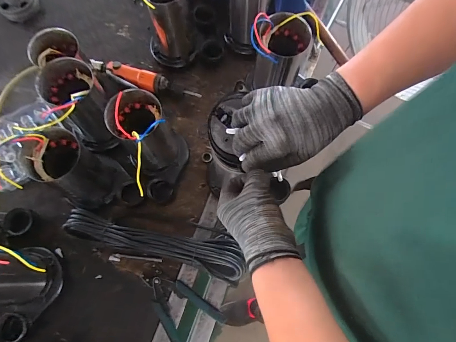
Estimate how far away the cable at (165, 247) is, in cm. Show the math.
Opposite edges: (68, 216), (245, 265)
Real span across the view ≈ 36.2 cm
Span in pixels = √((245 - 68)² + (265 - 216)²) = 184 px
Focal length ≈ 290 px
Depth = focal length × real span / span in pixels = 290 × 36.2 / 184 = 57.1 cm
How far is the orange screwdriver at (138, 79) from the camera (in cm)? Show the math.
Opposite edges: (90, 65), (201, 96)
Real span across the view ≈ 26.1 cm
Span in pixels = √((201 - 90)² + (96 - 65)²) = 115 px
Depth = focal length × real span / span in pixels = 290 × 26.1 / 115 = 65.8 cm
